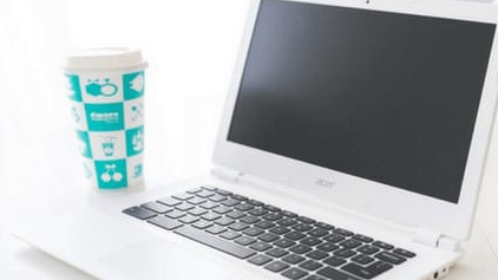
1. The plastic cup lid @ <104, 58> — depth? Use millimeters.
1132 mm from the camera.
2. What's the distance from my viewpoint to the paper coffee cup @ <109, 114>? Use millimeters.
About 1147 mm.
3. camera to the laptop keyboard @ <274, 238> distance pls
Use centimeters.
Depth: 101.3 cm.
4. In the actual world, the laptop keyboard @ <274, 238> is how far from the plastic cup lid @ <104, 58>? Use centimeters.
Around 27.1 cm.
